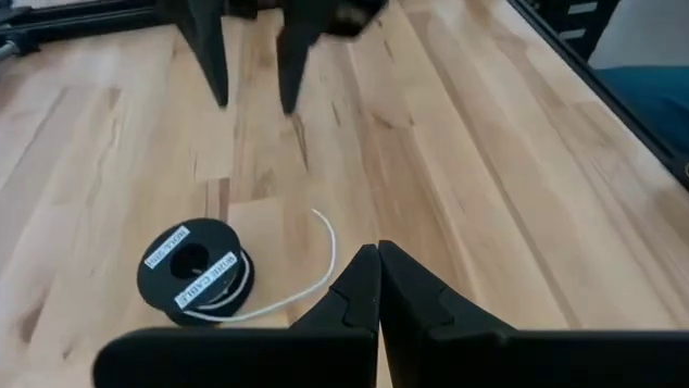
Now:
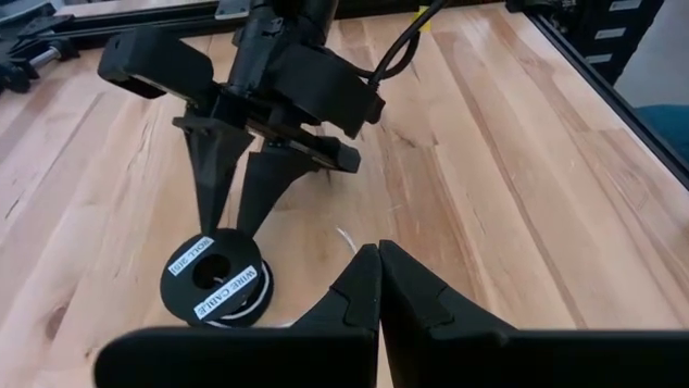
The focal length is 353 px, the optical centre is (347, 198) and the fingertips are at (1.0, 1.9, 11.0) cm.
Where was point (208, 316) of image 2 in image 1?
[189, 305]
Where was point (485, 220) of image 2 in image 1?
[463, 197]
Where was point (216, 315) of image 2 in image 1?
[198, 304]
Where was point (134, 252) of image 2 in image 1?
[109, 249]
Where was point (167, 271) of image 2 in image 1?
[144, 264]
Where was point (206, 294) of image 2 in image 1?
[186, 283]
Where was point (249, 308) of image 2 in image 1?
[231, 295]
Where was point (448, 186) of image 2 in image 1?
[426, 165]
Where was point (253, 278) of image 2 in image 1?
[233, 265]
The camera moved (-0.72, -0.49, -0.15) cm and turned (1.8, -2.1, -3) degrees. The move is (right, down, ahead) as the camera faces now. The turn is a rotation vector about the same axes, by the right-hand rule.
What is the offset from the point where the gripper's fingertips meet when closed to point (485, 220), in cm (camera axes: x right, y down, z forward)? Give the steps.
Match in image 1: (463, 197)
Lens distortion: small
Without the rotation = (463, 197) rotated by (-1.8, 2.1, 3) degrees = (477, 215)
Parallax in x = 477 - 485 = -8 px, too small to triangulate
Depth by eye ≈ 29.0 cm
Right of the camera = (x - centre x) * depth / focal length = (485 - 347) * 29.0 / 353 = 11.3 cm
Down from the camera = (y - centre y) * depth / focal length = (220 - 198) * 29.0 / 353 = 1.8 cm
Offset = (right, down, depth) - fingertips = (11.3, 1.8, 29.0) - (1.0, 1.9, 11.0) = (10.3, -0.1, 18.0) cm
Would closing now pinch that exact spot? no
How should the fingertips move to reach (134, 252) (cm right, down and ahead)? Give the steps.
Match in image 1: (109, 249)
Lens distortion: small
Without the rotation = (109, 249) rotated by (-1.8, 2.1, 3) degrees = (124, 247)
Parallax in x = 124 - 134 = -10 px
Pixels from centre = 124 - 347 = -223 px
Depth = (focal length * move right - pixels from centre * move ahead) / parallax = (353 * (-0.72) - (-223) * (-0.15)) / (-10) = (-254.16 - 33.45) / (-10) = -287.61 / (-10) = 28.8 cm
Right of the camera ≈ -17.6 cm
Down from the camera ≈ 4.4 cm
Offset = (right, down, depth) - fingertips = (-17.6, 4.4, 28.8) - (1.0, 1.9, 11.0) = (-18.6, 2.5, 17.8) cm
Would closing now pinch that exact spot? no
